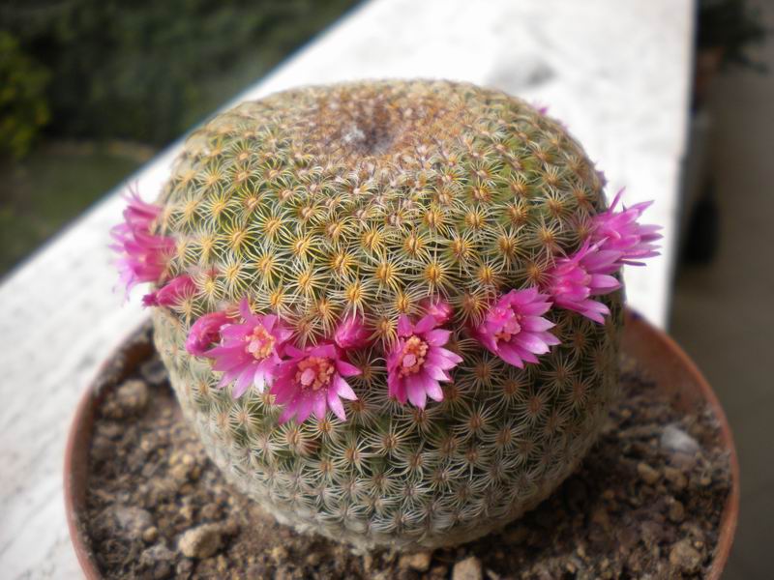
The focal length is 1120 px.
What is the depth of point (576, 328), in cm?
21.7
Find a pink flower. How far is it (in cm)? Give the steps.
Position in the image: (140, 245)
Edges: (135, 191), (142, 281)
Size in pixels = √((142 − 135)² + (281 − 191)²) = 90 px
Actual size ≈ 1.8 cm
Distance = focal length × actual size / size in pixels = 1120 × 1.8 / 90 = 22.4 cm
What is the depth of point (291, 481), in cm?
21.9
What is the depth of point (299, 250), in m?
0.206
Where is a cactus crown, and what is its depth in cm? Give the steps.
Position in the image: (388, 305)
Edges: (129, 209), (612, 387)
Size in pixels = √((612 − 129)² + (387 − 209)²) = 515 px
Actual size ≈ 9.8 cm
Distance = focal length × actual size / size in pixels = 1120 × 9.8 / 515 = 21.3 cm
